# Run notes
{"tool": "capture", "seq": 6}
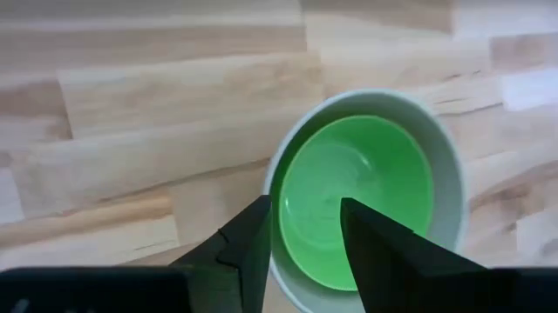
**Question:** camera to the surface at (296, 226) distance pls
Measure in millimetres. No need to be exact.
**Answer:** 221

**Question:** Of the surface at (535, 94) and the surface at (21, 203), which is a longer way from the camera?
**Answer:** surface at (535, 94)

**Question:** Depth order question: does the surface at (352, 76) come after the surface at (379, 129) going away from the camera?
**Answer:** yes

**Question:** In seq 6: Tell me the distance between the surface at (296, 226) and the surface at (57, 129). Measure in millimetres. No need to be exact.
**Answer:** 178

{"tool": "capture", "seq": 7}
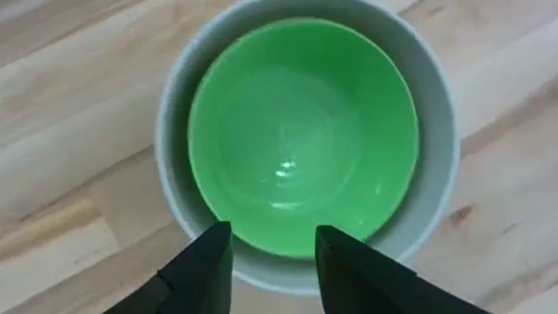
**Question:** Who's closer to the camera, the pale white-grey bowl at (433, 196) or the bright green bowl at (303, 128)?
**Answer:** pale white-grey bowl

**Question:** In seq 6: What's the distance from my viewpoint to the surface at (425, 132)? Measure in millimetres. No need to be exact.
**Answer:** 201

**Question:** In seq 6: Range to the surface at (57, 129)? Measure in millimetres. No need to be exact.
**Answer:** 182

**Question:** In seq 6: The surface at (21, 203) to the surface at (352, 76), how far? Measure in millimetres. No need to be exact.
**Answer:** 262

